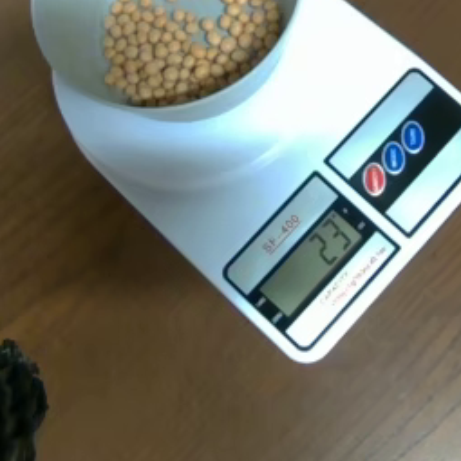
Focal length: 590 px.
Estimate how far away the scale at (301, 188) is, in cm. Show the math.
Real size: about 15.2 cm
Edges: (168, 240), (367, 18)
Size in the image = sqrt((367 - 168)^2 + (240 - 18)^2) = 298 px
Distance = focal length * real size / size in the image = 590 * 15.2 / 298 = 30.1 cm
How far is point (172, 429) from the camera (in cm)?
28.3
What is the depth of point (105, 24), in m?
0.289
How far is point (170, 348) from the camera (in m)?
0.293
